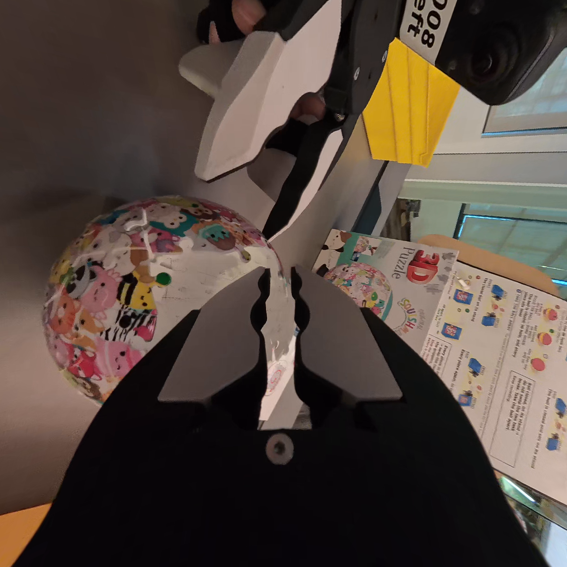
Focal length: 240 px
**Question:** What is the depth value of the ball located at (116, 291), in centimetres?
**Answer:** Approx. 8.7 centimetres.

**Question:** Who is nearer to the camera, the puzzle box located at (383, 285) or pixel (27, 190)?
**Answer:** Pixel (27, 190).

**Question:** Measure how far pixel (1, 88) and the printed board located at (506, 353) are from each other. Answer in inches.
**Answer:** Approx. 23.0 inches.

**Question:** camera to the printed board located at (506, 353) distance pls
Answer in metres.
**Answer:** Approx. 0.372 metres.

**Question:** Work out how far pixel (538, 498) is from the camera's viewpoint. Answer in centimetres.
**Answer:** Approx. 301.1 centimetres.

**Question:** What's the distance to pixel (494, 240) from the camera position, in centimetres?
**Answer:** Approx. 389.0 centimetres.

